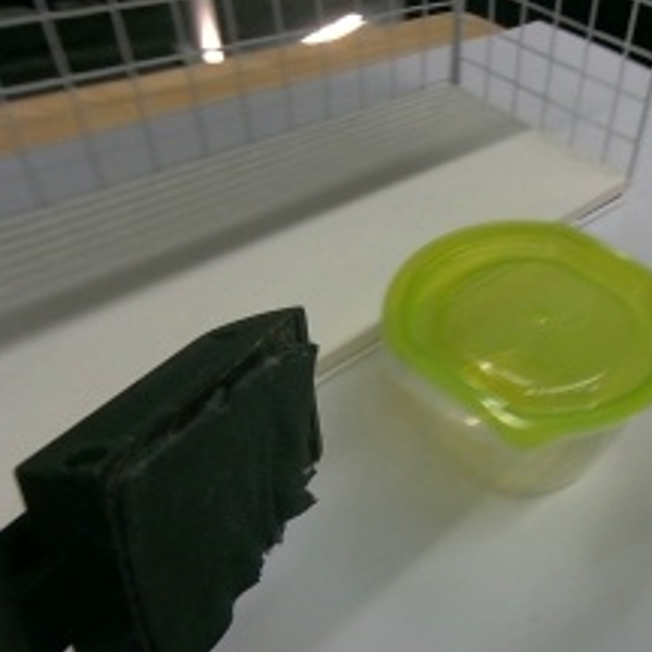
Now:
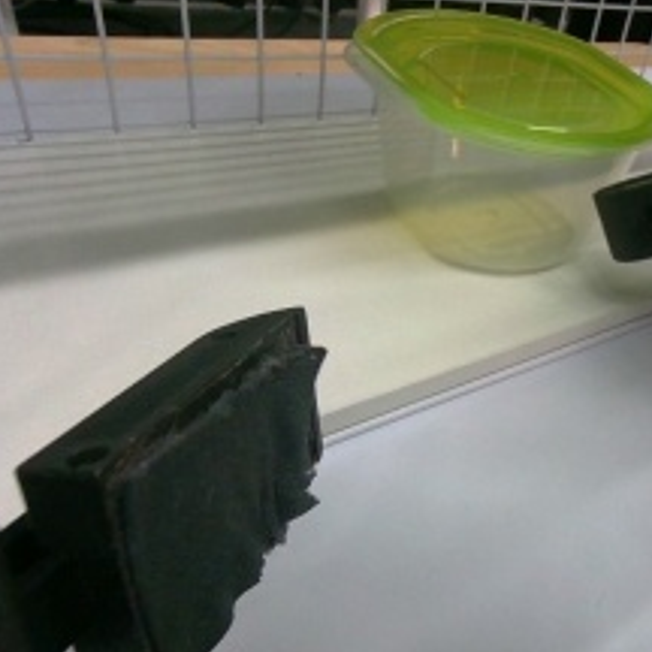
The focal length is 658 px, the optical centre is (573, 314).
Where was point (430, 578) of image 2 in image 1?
hidden
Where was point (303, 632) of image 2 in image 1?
hidden
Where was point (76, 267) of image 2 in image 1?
out of view
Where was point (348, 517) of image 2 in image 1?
hidden
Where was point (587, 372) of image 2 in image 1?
[375, 374]
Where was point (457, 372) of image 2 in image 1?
hidden
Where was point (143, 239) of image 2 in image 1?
out of view
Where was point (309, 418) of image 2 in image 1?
on the gripper
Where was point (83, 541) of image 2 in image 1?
on the gripper
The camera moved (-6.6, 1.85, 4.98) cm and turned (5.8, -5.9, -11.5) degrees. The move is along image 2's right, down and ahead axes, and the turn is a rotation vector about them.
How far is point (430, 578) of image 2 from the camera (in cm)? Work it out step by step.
In image 1: hidden, so can't triangulate
Depth ≈ 16.0 cm
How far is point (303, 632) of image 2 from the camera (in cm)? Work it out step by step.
In image 1: hidden, so can't triangulate
Depth ≈ 14.3 cm
